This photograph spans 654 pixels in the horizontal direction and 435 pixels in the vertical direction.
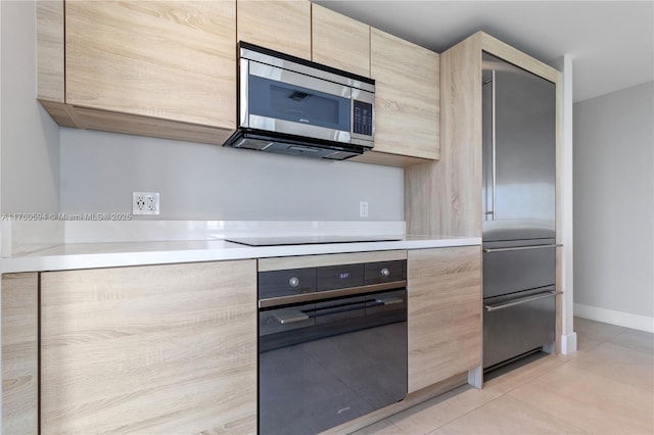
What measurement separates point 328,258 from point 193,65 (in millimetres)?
991

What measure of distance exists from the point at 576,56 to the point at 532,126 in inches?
32.0

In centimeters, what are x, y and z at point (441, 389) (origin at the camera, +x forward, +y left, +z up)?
(183, -65, -98)

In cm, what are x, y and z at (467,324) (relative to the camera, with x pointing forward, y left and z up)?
(183, -80, -61)

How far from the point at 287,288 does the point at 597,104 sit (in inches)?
148

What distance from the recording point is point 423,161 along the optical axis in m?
2.21

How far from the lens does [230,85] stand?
56.6 inches

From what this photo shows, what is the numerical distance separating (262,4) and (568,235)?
257cm

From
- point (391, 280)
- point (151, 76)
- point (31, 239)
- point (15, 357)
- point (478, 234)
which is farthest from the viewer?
point (478, 234)

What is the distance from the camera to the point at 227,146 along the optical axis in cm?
175

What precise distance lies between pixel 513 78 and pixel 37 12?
7.97ft

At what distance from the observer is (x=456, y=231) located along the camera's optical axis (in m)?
2.04

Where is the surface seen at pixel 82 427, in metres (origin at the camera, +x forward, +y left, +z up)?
(0.94, 0.71, -0.61)

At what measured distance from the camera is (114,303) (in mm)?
961

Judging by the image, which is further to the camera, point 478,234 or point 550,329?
point 550,329

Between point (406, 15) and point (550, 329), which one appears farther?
point (550, 329)

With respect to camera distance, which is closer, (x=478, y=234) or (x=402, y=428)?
(x=402, y=428)

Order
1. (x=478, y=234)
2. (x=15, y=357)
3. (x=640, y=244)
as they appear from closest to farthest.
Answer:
(x=15, y=357), (x=478, y=234), (x=640, y=244)

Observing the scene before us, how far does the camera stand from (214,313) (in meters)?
1.11

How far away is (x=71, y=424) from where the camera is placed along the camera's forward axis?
36.4 inches

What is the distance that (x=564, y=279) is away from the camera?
240 cm

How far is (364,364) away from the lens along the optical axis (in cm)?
146

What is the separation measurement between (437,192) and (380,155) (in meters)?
0.48
